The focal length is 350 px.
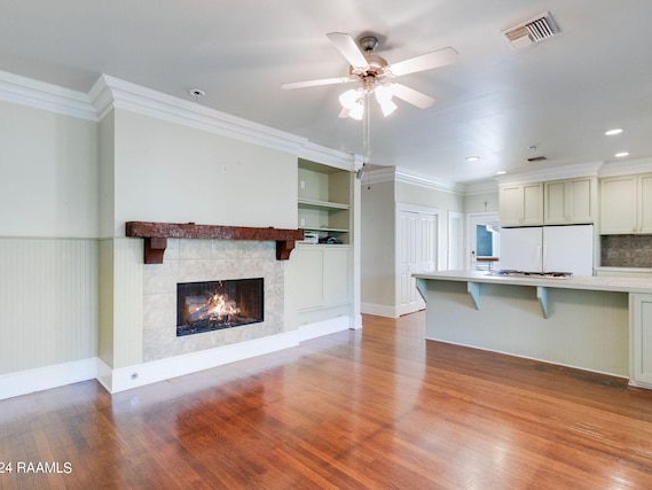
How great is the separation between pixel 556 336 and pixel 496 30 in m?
3.12

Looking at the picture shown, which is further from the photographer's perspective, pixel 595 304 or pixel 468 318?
pixel 468 318

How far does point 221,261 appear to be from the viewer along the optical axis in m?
3.90

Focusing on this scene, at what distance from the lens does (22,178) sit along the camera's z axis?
3.15m

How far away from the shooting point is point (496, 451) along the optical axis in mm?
2142

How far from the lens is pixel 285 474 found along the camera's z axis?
1.98 meters

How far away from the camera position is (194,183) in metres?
3.70

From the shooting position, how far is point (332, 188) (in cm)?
576

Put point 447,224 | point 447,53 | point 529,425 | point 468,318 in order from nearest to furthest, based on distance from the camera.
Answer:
1. point 447,53
2. point 529,425
3. point 468,318
4. point 447,224

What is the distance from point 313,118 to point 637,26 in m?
2.73

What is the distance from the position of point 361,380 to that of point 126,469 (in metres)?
1.95

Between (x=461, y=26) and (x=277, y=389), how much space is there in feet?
10.2

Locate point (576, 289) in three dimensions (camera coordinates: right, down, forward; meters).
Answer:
(2.61, 0.46, 3.61)

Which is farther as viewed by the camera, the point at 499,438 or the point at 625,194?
the point at 625,194

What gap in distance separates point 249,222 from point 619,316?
3.94 meters

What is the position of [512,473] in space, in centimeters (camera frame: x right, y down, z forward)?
(104, 127, 194)

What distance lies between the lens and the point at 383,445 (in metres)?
2.23

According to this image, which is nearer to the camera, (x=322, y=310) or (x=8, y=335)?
(x=8, y=335)

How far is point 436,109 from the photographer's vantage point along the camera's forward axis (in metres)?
3.59

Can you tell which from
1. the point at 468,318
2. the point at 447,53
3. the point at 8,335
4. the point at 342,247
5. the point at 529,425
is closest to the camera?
the point at 447,53

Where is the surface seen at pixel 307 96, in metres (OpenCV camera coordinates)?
(-0.17, -1.38, 3.32)

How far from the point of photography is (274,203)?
441 centimetres

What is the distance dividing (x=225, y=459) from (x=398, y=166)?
5.14m
